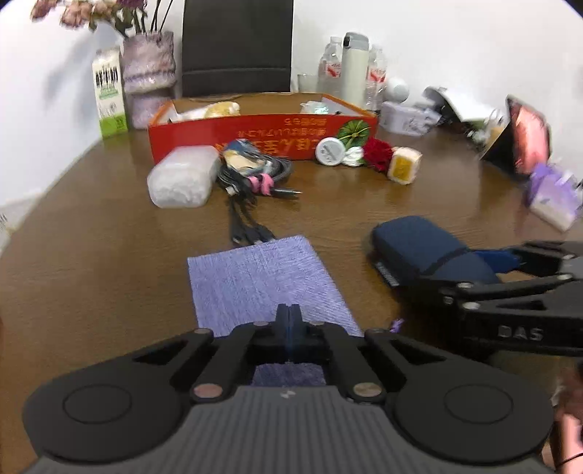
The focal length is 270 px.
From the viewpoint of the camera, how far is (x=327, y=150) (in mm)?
349

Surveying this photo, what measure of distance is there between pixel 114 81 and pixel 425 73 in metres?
0.886

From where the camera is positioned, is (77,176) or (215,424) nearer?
(215,424)

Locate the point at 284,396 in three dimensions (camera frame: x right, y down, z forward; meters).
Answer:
(-0.001, 0.036, 0.057)

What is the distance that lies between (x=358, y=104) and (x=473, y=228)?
0.452 meters

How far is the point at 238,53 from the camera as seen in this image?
48.5cm

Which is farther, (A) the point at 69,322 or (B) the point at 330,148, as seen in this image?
(B) the point at 330,148

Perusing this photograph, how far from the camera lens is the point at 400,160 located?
32.3 centimetres

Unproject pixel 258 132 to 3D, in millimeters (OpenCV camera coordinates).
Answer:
(-39, -142, 327)

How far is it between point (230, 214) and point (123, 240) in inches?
4.25

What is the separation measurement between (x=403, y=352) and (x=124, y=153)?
51.2 centimetres

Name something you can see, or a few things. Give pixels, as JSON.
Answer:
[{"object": "purple cloth", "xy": [255, 277]}, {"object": "lit screen", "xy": [528, 142]}]

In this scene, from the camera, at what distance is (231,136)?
321 millimetres

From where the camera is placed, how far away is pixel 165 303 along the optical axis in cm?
17.3

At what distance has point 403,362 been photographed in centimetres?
6.8

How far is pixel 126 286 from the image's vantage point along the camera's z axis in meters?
0.181

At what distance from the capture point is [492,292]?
0.104 m

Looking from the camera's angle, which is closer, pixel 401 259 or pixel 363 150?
pixel 401 259
